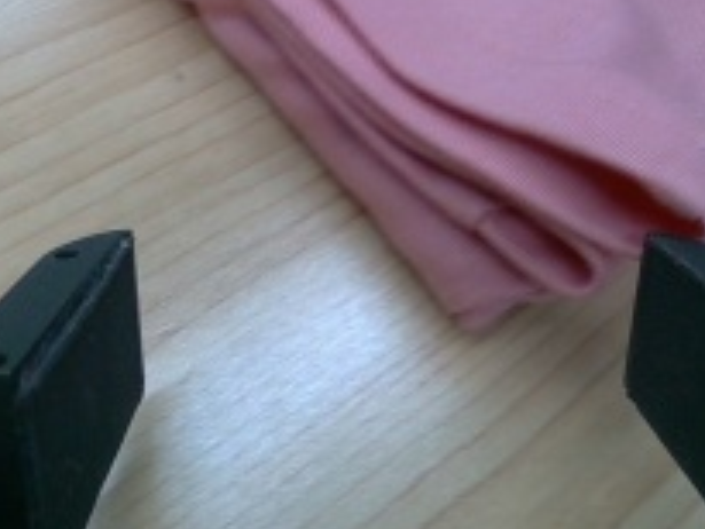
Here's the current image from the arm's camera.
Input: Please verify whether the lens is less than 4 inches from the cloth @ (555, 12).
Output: No.
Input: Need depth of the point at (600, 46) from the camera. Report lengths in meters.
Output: Looks like 0.127 meters.
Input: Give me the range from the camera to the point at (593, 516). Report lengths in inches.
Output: The point at (593, 516) sits about 4.5 inches away.
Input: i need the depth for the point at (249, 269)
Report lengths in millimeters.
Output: 130 millimeters, roughly.
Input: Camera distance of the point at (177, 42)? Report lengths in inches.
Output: Somewhere near 6.2 inches.
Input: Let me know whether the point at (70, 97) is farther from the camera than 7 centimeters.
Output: Yes.
